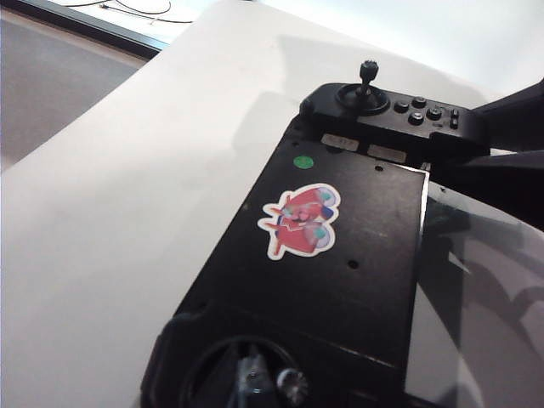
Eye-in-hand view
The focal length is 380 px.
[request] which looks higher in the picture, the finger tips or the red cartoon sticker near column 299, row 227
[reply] the red cartoon sticker near column 299, row 227
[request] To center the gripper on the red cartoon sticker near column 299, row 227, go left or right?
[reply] right
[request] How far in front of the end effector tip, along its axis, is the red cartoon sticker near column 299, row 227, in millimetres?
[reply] 74 millimeters
